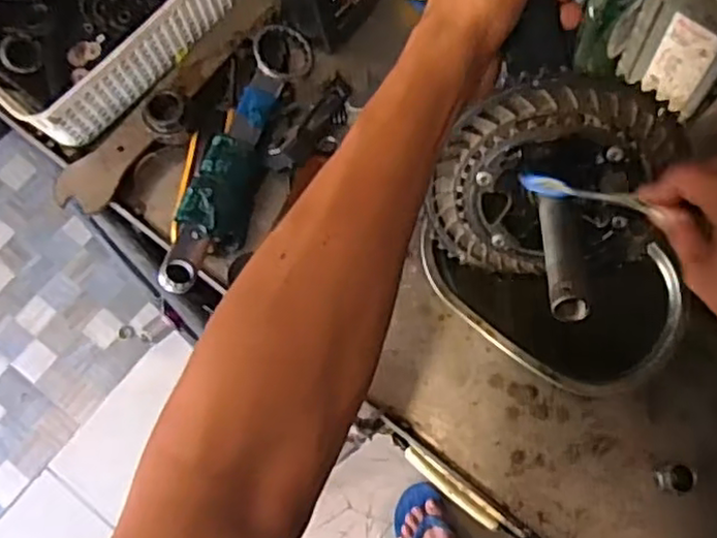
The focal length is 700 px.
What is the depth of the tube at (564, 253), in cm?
46.8
